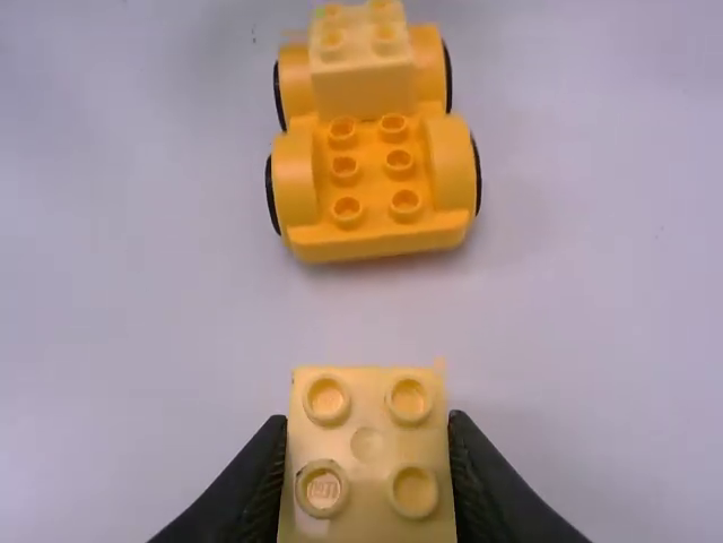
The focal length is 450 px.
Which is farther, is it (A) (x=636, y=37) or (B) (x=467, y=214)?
(A) (x=636, y=37)

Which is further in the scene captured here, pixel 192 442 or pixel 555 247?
pixel 555 247

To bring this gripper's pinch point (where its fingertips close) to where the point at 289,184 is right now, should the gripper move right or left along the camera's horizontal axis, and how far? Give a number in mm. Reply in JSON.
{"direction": "left", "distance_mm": 21}

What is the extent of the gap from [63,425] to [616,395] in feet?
0.483

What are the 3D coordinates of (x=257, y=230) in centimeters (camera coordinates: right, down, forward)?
(-3.6, -1.6, 15.0)

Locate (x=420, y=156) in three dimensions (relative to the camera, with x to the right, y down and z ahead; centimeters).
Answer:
(1.7, -3.5, 13.1)

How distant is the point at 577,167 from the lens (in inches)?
6.08

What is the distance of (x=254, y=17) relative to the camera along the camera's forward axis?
0.733 feet

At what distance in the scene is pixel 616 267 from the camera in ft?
0.435

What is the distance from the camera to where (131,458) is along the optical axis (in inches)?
4.48

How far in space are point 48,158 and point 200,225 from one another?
81 mm

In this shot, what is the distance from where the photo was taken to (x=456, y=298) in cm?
13.1

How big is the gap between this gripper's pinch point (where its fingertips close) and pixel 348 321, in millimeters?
41

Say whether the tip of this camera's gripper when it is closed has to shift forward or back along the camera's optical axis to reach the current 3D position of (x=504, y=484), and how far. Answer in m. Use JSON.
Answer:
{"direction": "back", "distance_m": 0.032}

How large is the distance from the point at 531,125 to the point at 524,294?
0.245ft

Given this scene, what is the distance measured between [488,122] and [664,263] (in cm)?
7.9

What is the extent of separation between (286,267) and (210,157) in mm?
63

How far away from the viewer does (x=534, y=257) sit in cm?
13.6

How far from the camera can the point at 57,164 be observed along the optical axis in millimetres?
176

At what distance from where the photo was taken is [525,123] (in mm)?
168

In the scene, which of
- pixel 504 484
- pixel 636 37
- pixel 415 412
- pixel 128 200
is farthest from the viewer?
pixel 636 37

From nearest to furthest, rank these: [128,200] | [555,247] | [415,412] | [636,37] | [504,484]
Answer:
[504,484], [415,412], [555,247], [128,200], [636,37]

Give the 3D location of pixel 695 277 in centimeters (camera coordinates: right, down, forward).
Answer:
(9.8, 0.0, 12.9)

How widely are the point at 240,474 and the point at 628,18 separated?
242mm

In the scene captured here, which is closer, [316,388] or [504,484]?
[504,484]

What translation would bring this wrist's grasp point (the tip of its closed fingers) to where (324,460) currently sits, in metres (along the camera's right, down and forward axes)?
(-0.008, 0.000, -0.011)

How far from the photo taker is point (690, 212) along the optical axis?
0.463 ft
